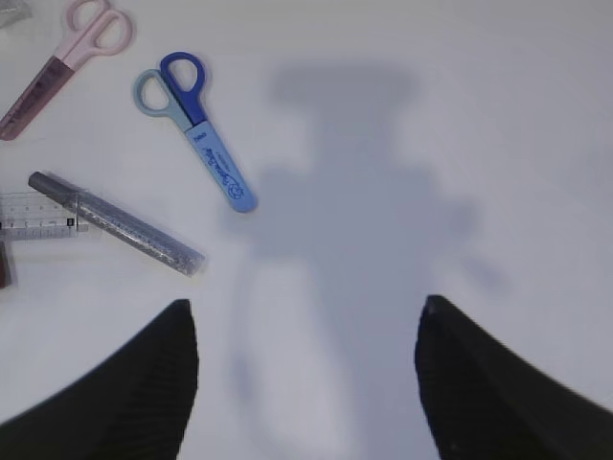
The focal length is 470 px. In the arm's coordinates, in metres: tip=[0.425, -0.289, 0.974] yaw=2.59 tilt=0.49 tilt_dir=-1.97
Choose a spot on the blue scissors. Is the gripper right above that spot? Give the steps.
Blue scissors: pixel (196, 129)
Going straight down, the gripper lands at: (321, 267)
Error right in the picture ≈ -0.085 m
Error up in the picture ≈ 0.094 m
Picture right, in the arm's axes = (cos(yaw), sin(yaw)) = (cos(2.59), sin(2.59)) = (-0.852, 0.524)
Picture up, in the arm's axes = (-sin(yaw), cos(yaw)) = (-0.524, -0.852)
Move = error right × picture right + error up × picture up = -0.085 × (-0.852, 0.524) + 0.094 × (-0.524, -0.852) = (0.023, -0.125) m
Goal = tip + move = (0.425, -0.289) + (0.023, -0.125) = (0.448, -0.414) m
Length of the move = √(0.023² + (-0.125)²) = 0.127 m
Lined up (within 0.02 m)? 0.127 ≥ 0.02, so no
